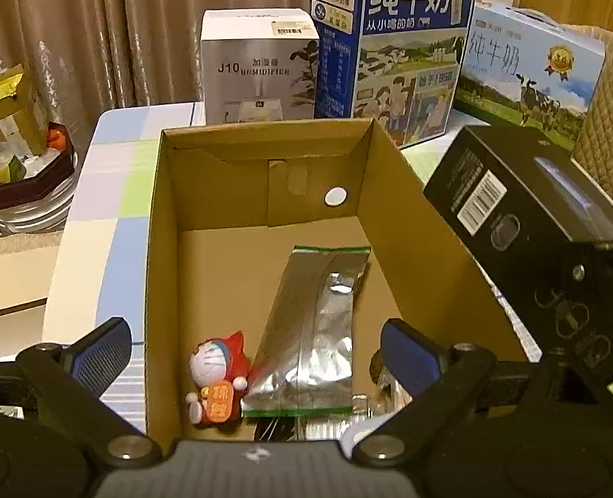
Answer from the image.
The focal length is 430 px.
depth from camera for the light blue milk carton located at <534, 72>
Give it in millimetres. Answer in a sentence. The distance from the camera to the light blue milk carton located at <534, 72> is 600 millimeters.
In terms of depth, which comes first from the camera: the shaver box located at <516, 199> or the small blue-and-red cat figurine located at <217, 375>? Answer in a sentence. Of the small blue-and-red cat figurine located at <217, 375> and the shaver box located at <516, 199>, the one nearer the lens is the shaver box.
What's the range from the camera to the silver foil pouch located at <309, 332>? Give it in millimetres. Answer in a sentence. Measured from the camera, the silver foil pouch located at <309, 332> is 325 millimeters away.
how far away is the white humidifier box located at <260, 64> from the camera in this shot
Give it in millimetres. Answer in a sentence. Measured from the camera, the white humidifier box located at <260, 64> is 448 millimeters away.
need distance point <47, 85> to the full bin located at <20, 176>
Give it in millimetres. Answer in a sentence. Measured in 3D, the distance from point <47, 85> to the full bin located at <20, 176> is 666 millimeters.
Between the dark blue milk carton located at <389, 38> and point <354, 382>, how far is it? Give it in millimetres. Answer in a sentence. The 3D distance between point <354, 382> and the dark blue milk carton located at <389, 38> comes to 380 millimeters.
